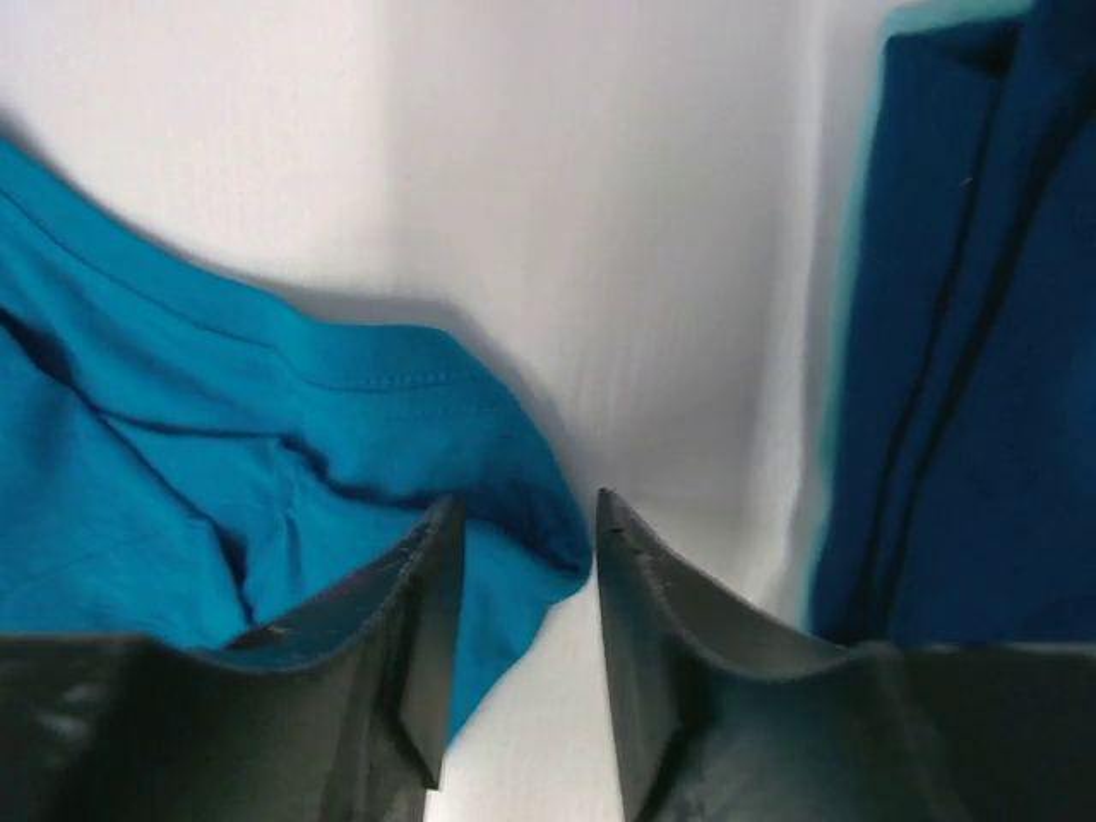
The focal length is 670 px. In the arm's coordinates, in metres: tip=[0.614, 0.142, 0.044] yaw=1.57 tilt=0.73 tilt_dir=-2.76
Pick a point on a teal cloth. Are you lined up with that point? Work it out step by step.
Teal cloth: pixel (206, 444)
Going straight down, the gripper lands at: (536, 502)
Gap right in the image ≈ -0.091 m
Gap up in the image ≈ 0.007 m
Image right, in the arm's axes = (cos(yaw), sin(yaw)) = (cos(1.57), sin(1.57)) = (0.001, 1.000)
Image up, in the arm's axes = (-sin(yaw), cos(yaw)) = (-1.000, 0.001)
Move = gap right × image right + gap up × image up = -0.091 × (0.001, 1.000) + 0.007 × (-1.000, 0.001) = (-0.007, -0.091) m
Goal = tip + move = (0.614, 0.142) + (-0.007, -0.091) = (0.607, 0.051) m
Distance to move = √((-0.007)² + (-0.091)²) = 0.091 m
Lined up (within 0.02 m)? 0.091 ≥ 0.02, so no
